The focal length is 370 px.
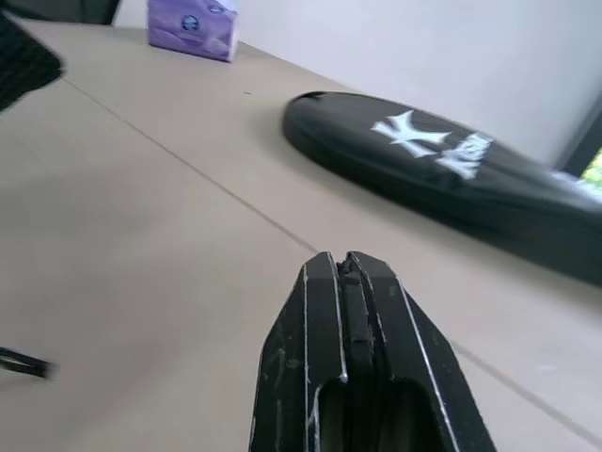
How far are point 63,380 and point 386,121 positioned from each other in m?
0.305

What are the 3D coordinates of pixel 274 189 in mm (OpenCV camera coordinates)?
(-16, -26, 258)

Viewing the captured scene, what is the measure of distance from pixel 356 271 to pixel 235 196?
172 millimetres

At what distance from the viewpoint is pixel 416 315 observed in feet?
0.221

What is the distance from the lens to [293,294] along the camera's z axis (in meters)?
0.073

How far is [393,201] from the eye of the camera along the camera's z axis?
276 millimetres

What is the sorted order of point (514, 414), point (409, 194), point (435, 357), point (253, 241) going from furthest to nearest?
1. point (409, 194)
2. point (253, 241)
3. point (514, 414)
4. point (435, 357)

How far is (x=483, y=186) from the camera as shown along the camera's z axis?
0.801 feet

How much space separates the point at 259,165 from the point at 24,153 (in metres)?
0.151

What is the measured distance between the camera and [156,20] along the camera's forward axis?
0.494m

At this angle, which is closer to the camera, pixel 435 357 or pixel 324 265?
pixel 435 357

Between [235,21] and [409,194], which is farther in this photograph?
[235,21]

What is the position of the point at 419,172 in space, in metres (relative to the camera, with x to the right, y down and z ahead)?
(0.085, -0.037, 0.256)

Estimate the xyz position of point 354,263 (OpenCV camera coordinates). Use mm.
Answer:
(13, 8, 83)

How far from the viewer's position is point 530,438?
14.4cm

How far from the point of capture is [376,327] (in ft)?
0.209

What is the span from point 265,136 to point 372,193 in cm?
11.3

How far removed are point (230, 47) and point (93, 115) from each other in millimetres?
286

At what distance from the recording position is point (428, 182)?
25.3cm

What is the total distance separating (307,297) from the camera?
0.232 ft

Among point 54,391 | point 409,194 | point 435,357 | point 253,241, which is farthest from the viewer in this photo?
point 409,194

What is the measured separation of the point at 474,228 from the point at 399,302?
0.213 metres
